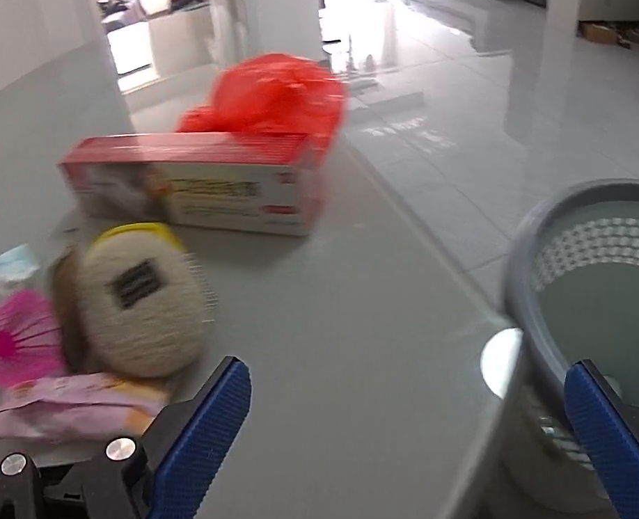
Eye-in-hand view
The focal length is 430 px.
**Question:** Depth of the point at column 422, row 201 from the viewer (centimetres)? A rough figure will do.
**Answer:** 142 centimetres

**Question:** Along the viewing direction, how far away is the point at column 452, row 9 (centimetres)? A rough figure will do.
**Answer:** 324 centimetres

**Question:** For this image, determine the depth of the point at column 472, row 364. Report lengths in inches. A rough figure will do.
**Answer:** 7 inches

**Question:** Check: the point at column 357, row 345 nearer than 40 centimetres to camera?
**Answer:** Yes

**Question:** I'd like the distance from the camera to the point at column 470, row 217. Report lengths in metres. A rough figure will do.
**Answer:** 1.34 metres

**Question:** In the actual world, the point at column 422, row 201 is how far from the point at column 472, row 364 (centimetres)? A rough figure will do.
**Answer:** 129 centimetres

